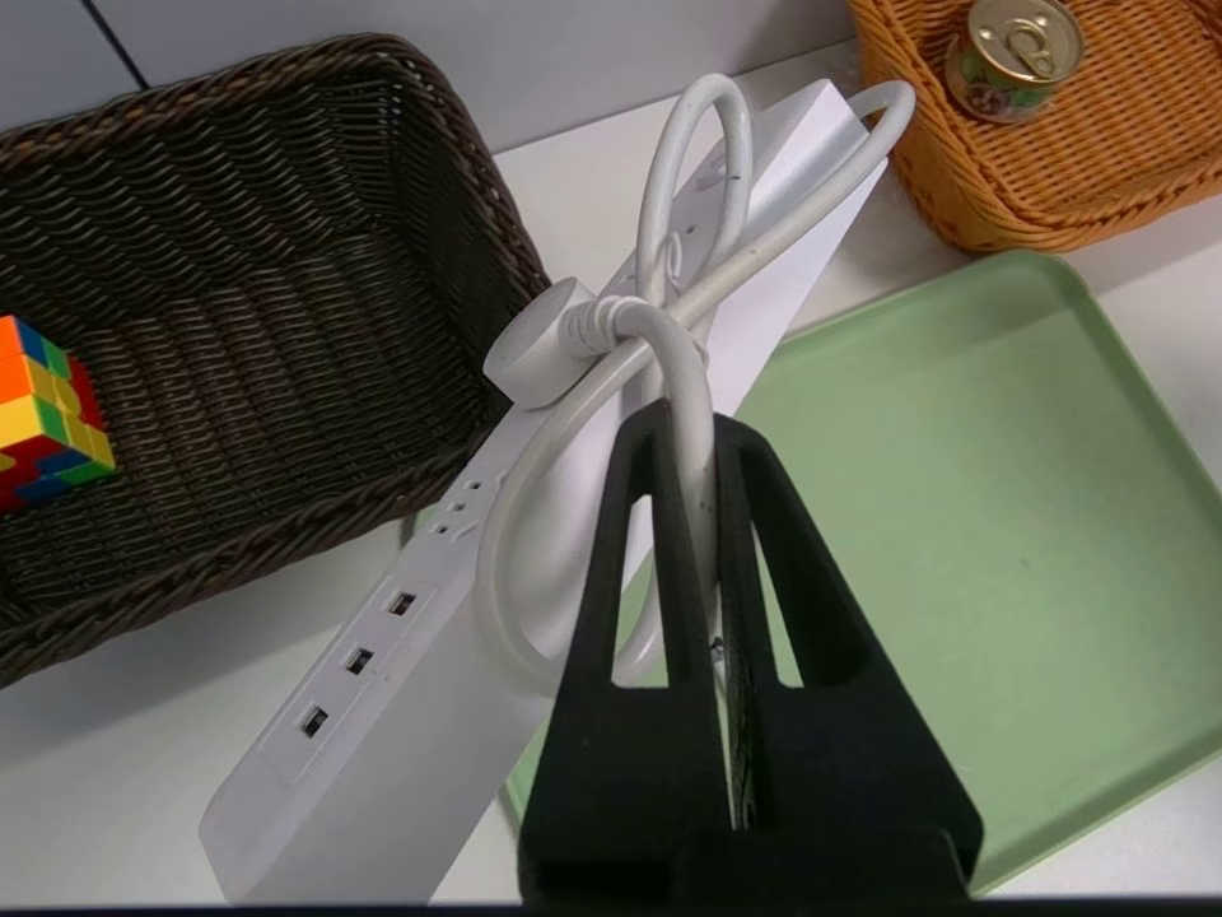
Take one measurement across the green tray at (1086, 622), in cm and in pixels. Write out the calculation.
True size: about 27.4 cm
Opposite edges: (909, 292), (1155, 789)
Size in the image = sqrt((1155 - 909)^2 + (789 - 292)^2) = 555 px
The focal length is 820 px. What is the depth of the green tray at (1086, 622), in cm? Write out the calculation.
Distance = focal length * true size / size in the image = 820 * 27.4 / 555 = 40.5 cm
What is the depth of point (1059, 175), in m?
0.48
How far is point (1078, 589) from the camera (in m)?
0.41
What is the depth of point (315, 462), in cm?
39.3
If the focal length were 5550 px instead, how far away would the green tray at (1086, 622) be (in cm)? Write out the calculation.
Distance = focal length * true size / size in the image = 5550 * 27.4 / 555 = 274.0 cm
